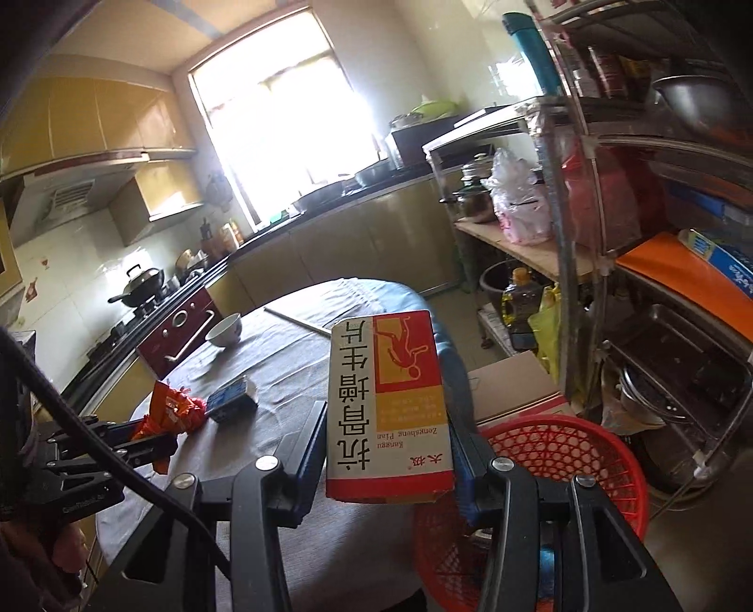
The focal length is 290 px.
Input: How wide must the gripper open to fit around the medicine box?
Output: 4.3 centimetres.
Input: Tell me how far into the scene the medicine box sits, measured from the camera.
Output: 10.2 centimetres.
